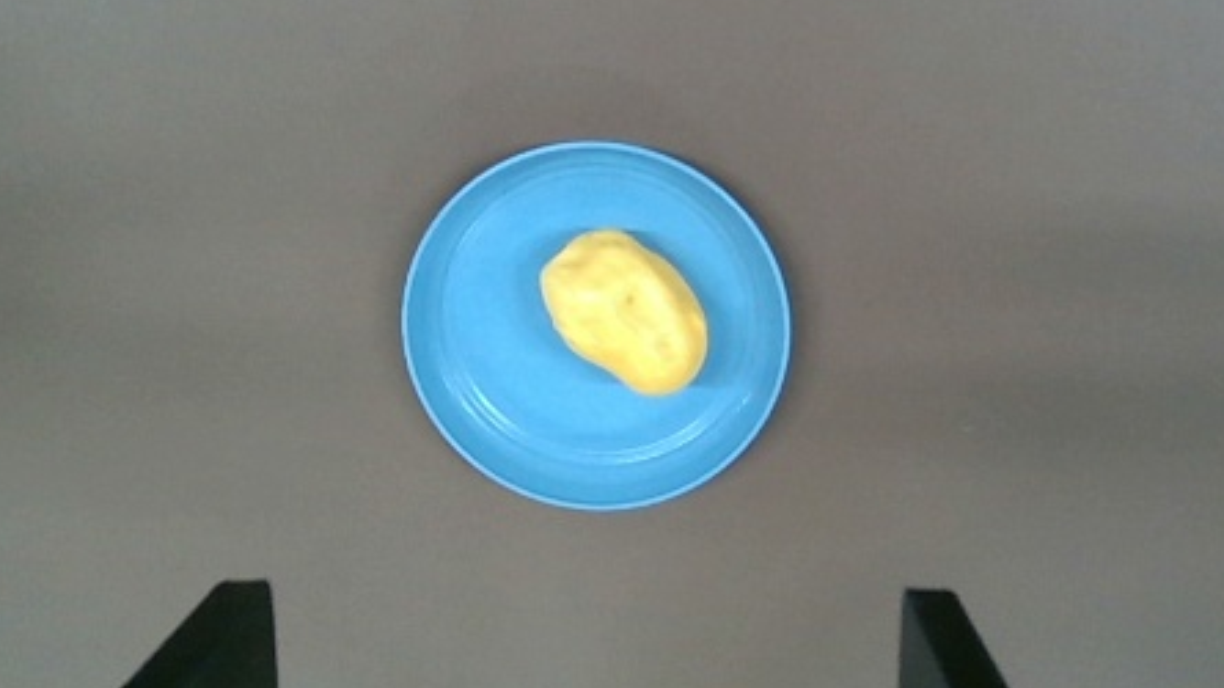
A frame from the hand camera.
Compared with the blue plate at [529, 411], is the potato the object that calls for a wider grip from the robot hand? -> no
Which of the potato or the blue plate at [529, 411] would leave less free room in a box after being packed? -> the blue plate
